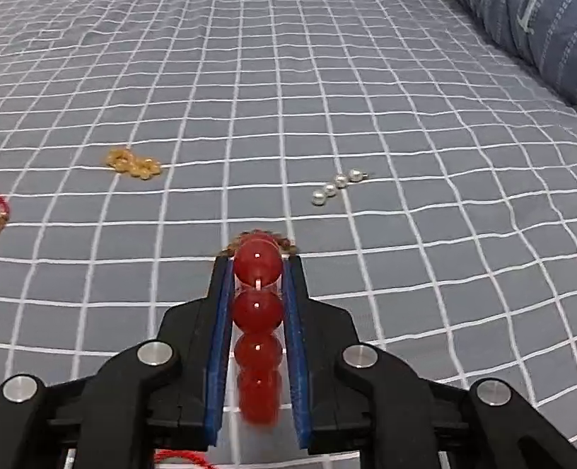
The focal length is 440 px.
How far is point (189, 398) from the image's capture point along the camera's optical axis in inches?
2.78

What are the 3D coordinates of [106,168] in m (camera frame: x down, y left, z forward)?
(-0.057, 0.167, 0.371)

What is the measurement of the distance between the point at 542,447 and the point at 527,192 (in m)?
0.365

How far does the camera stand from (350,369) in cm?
7.6

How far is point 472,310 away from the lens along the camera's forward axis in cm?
29.3

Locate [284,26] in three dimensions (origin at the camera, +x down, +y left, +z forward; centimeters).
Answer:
(-31.7, 0.3, 61.5)

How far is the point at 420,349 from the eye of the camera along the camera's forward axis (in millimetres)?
276

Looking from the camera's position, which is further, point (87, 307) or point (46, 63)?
point (46, 63)

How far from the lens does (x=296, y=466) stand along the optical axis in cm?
22.4

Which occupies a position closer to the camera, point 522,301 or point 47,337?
point 47,337

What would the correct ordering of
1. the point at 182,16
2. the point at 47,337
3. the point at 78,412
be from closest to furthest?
the point at 78,412 < the point at 47,337 < the point at 182,16

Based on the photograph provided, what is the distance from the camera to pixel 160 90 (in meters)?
0.472

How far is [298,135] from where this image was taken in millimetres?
416

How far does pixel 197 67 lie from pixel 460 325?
1.410 ft

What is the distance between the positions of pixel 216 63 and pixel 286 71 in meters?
0.093

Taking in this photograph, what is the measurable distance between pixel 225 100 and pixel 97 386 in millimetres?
431

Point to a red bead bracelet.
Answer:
[259,308]

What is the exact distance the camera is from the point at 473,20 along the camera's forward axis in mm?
683
